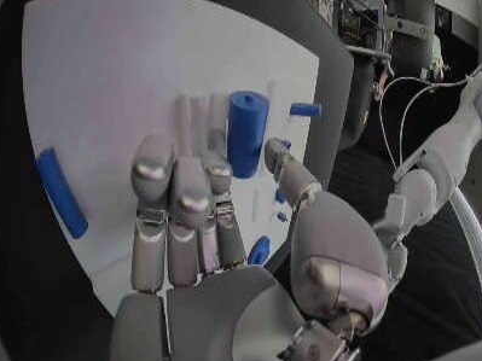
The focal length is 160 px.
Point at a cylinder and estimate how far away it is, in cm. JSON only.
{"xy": [248, 132], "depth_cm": 13.1}
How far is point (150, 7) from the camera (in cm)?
7.7
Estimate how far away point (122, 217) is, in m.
0.11
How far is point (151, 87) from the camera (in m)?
0.10
